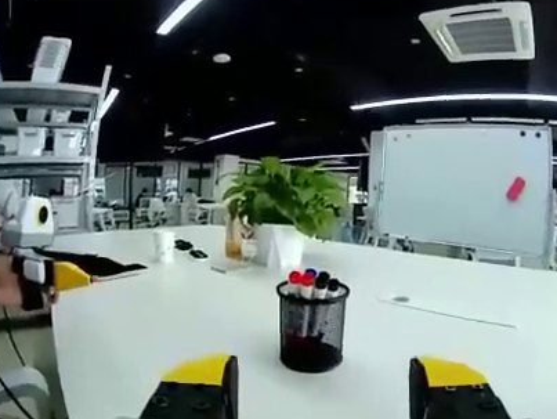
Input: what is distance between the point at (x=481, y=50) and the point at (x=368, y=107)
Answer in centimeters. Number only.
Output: 241
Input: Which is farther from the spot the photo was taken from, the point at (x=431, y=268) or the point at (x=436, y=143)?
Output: point at (x=436, y=143)
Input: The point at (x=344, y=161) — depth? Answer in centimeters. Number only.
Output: 538
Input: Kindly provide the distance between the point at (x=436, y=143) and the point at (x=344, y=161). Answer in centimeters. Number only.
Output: 418
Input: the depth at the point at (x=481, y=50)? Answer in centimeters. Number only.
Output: 193
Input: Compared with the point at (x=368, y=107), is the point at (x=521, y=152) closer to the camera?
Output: yep
